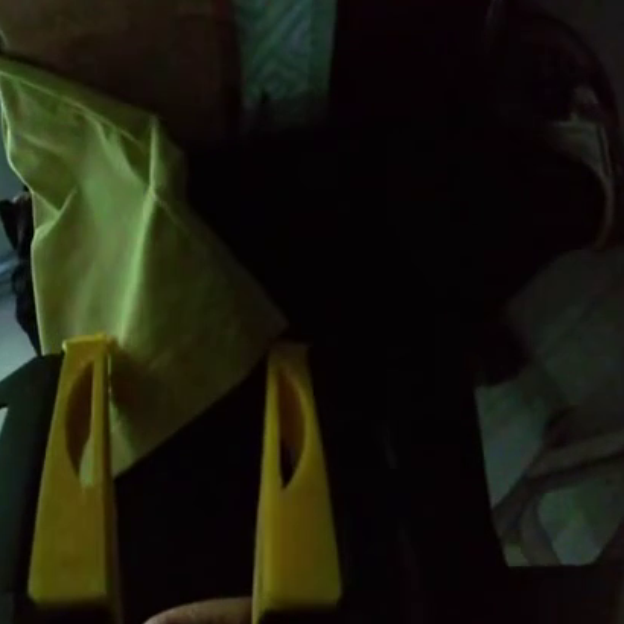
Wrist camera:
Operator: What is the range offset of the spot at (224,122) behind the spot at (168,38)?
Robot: 4.3 inches.
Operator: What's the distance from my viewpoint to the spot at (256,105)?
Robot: 18.9 inches.
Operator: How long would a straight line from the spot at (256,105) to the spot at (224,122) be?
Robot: 1.7 inches.
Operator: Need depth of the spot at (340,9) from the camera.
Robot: 16.6 inches.
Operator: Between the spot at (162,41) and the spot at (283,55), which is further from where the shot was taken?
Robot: The spot at (283,55).
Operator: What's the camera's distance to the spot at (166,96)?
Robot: 16.3 inches.
